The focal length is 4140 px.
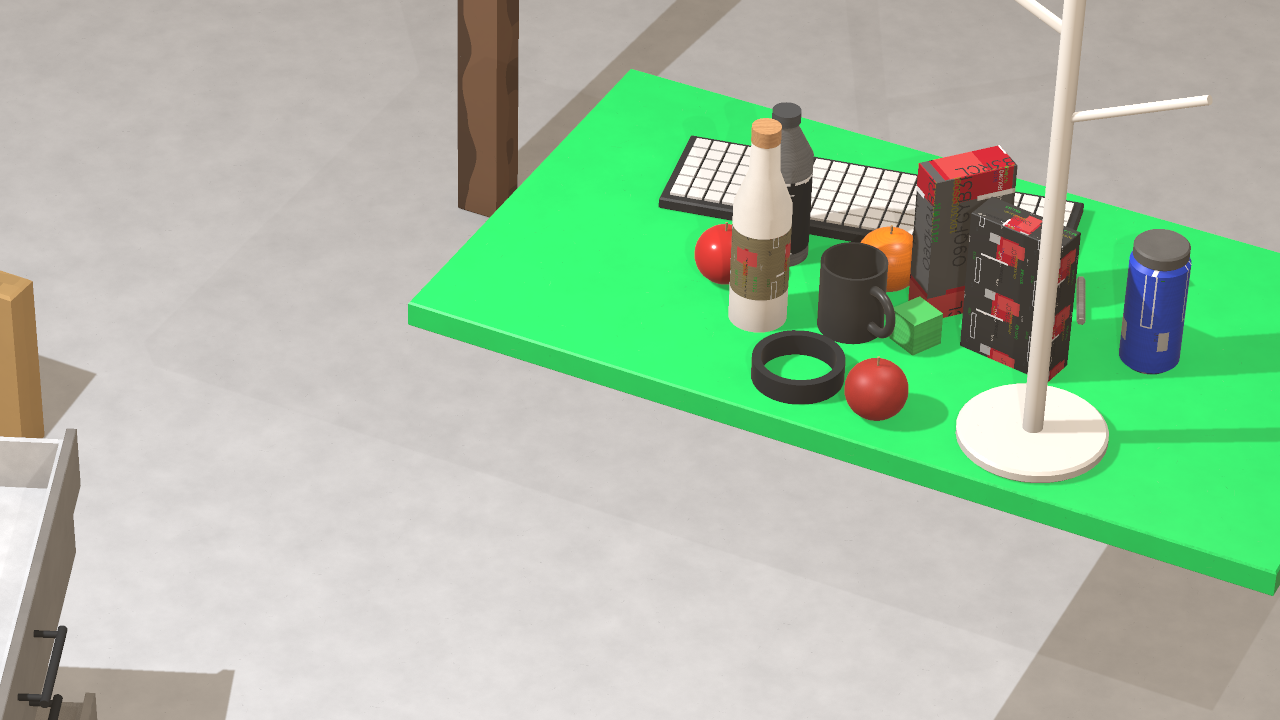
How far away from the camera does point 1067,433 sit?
407.8 centimetres

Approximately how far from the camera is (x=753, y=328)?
4.225 m

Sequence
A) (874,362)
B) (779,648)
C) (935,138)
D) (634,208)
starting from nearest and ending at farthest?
(874,362) → (634,208) → (779,648) → (935,138)

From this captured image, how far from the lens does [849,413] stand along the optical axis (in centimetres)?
412.0

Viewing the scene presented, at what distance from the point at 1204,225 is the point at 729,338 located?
6.526ft

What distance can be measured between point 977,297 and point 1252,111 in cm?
224.5

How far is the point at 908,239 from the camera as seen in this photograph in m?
4.264

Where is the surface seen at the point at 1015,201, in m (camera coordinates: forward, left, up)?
(4.402, -0.399, 0.168)

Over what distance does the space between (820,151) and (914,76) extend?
1.893m

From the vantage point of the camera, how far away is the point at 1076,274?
162.46 inches

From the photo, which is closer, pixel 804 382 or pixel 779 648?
pixel 804 382

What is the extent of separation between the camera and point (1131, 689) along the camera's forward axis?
5.213 m

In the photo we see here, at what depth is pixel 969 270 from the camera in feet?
13.644

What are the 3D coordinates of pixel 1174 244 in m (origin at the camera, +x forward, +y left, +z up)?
(4.120, -0.532, 0.115)

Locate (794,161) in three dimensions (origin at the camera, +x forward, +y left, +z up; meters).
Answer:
(4.250, -0.158, 0.204)

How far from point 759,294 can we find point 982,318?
22.7 centimetres

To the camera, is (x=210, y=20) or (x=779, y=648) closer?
(x=779, y=648)

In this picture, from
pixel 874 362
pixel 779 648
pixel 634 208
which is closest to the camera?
pixel 874 362

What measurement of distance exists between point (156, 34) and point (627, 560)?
1.470 meters

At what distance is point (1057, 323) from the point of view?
413.3cm

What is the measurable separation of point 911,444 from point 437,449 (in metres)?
1.594

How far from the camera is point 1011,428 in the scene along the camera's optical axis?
13.395 ft

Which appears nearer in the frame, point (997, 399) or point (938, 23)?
point (997, 399)
